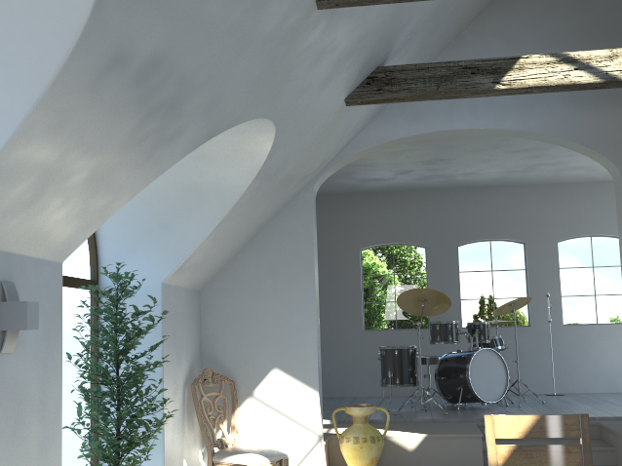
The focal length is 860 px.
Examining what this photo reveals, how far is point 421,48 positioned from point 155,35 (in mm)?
3843

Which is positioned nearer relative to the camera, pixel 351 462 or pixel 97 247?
pixel 97 247

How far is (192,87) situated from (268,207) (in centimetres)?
306

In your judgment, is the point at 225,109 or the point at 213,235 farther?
the point at 213,235

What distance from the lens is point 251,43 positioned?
423 cm

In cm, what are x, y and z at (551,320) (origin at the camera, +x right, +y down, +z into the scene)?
(335, 122, 1222)

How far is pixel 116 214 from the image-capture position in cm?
637

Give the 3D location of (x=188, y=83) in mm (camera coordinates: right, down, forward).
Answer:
(-574, -702, 4028)

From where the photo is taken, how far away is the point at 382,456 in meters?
7.93

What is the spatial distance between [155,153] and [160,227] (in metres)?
2.06

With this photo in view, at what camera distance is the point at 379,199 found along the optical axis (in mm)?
12685

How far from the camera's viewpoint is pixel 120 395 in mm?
5693

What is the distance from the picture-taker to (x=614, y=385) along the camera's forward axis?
12.0m

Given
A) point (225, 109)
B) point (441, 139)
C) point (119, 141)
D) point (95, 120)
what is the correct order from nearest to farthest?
1. point (95, 120)
2. point (119, 141)
3. point (225, 109)
4. point (441, 139)

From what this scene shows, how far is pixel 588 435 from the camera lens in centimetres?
397

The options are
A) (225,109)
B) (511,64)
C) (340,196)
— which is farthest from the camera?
(340,196)

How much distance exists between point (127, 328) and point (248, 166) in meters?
1.39

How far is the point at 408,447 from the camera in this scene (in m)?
7.92

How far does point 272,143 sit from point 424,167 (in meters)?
5.34

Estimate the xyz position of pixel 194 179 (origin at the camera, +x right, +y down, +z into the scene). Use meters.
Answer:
(-0.83, -0.38, 6.16)

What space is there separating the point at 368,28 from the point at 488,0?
236cm

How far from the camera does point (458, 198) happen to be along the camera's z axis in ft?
41.2

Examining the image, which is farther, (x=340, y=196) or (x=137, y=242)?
(x=340, y=196)
